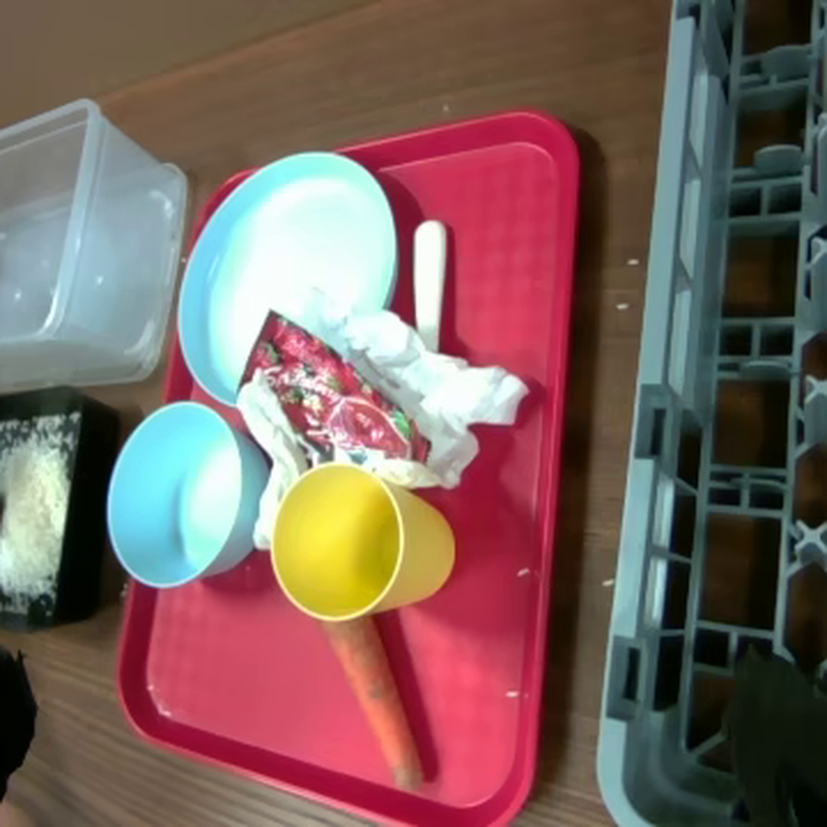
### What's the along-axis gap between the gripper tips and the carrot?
roughly 238 mm

